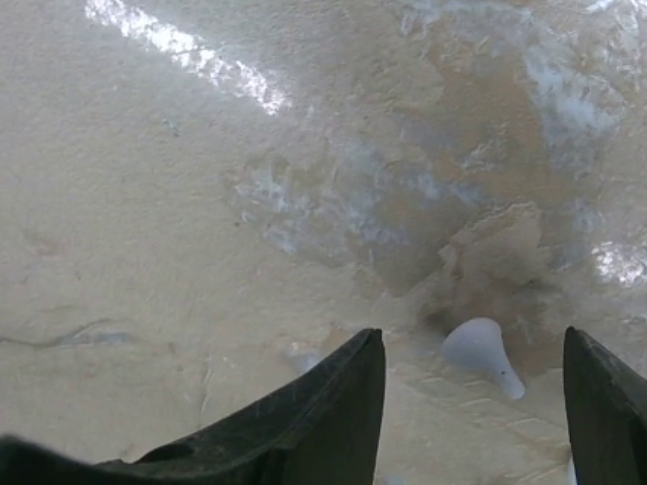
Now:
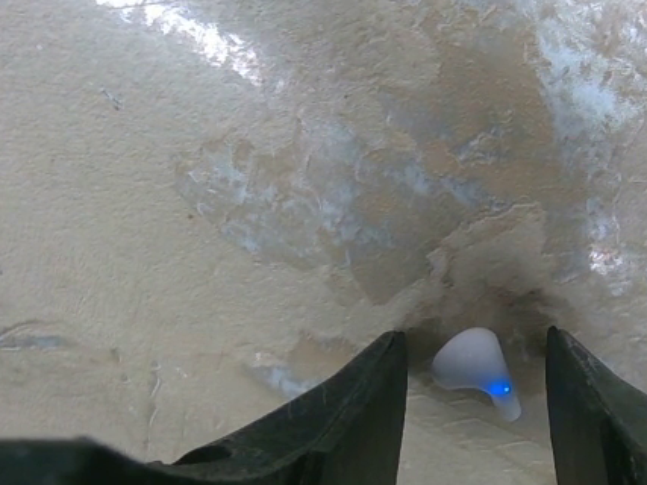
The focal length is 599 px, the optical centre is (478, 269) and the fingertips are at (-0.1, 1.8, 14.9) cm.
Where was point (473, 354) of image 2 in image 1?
[478, 340]
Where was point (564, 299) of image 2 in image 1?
[560, 287]
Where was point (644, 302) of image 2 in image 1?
[631, 287]
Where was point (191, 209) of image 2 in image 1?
[237, 218]
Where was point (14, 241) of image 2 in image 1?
[90, 251]
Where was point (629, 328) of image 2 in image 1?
[620, 311]
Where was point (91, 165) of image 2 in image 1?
[155, 184]
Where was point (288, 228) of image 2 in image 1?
[319, 231]
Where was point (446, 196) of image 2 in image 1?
[453, 199]
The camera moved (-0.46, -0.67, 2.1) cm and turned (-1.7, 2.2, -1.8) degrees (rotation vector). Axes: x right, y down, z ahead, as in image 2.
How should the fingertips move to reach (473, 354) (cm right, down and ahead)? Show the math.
Match in image 1: (478, 340)
Lens distortion: small
With the camera's turn undone = (478, 340) rotated by (1.7, -2.2, 1.8) degrees = (453, 322)
Parallax in y = 322 - 354 = -32 px
Pixels from centre = 322 - 269 = 53 px
Depth = (focal length * move down - pixels from centre * move ahead) / parallax = (599 * (-0.67) - 53 * 2.1) / (-32) = (-401.33 - 111.3) / (-32) = -512.63 / (-32) = 16.0 cm
Right of the camera = (x - centre x) * depth / focal length = (473 - 478) * 16.0 / 599 = -0.1 cm
Down from the camera = (y - centre y) * depth / focal length = (354 - 269) * 16.0 / 599 = 2.3 cm
From the fingertips = (right, down, depth) - fingertips = (-0.1, 2.3, 16.0) - (-0.1, 1.8, 14.9) = (0.0, 0.5, 1.1) cm
Between the fingers? maybe
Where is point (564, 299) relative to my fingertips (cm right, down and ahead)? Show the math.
Match in image 1: (560, 287)
Lens distortion: small
With the camera's turn undone = (560, 287) rotated by (1.7, -2.2, 1.8) degrees = (536, 271)
Parallax in x = 536 - 564 = -28 px
Pixels from centre = 536 - 478 = 58 px
Depth = (focal length * move right - pixels from centre * move ahead) / parallax = (599 * (-0.46) - 58 * 2.1) / (-28) = (-275.54 - 121.8) / (-28) = -397.34 / (-28) = 14.2 cm
Right of the camera = (x - centre x) * depth / focal length = (564 - 478) * 14.2 / 599 = 2.0 cm
Down from the camera = (y - centre y) * depth / focal length = (299 - 269) * 14.2 / 599 = 0.7 cm
From the fingertips = (right, down, depth) - fingertips = (2.0, 0.7, 14.2) - (-0.1, 1.8, 14.9) = (2.1, -1.1, -0.7) cm
Between the fingers? maybe
